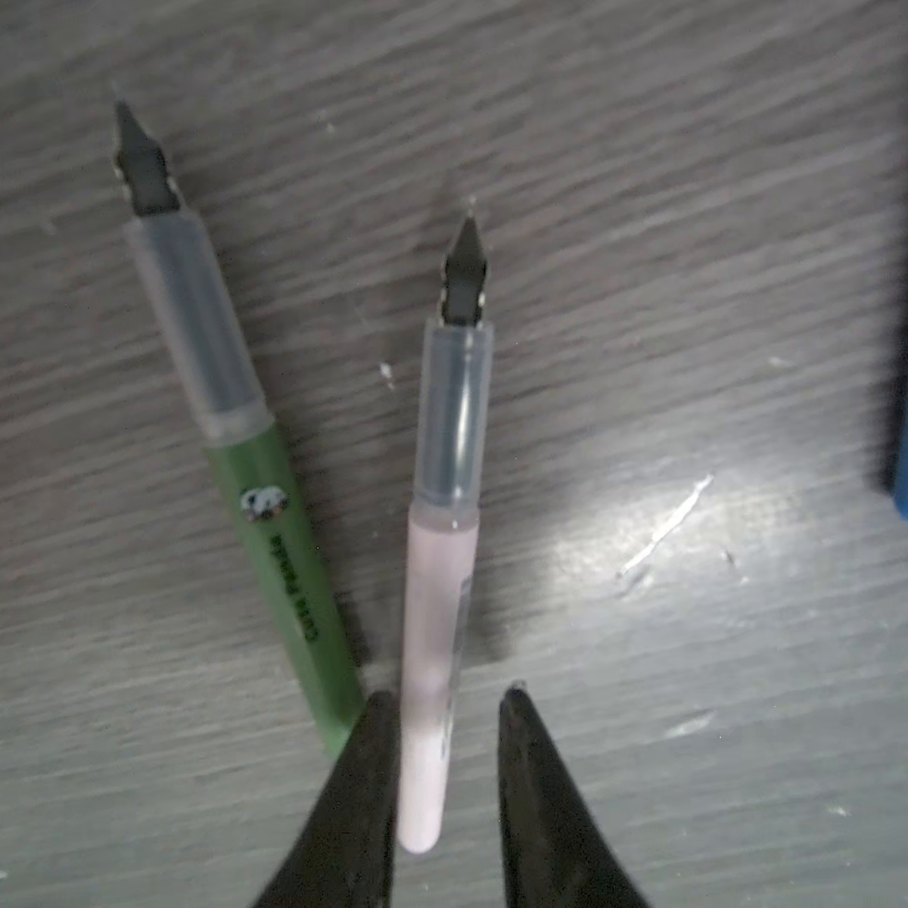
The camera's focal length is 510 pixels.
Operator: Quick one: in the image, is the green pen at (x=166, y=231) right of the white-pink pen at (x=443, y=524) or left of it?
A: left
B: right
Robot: A: left
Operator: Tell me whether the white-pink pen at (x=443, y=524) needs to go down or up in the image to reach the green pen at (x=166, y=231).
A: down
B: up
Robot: B: up
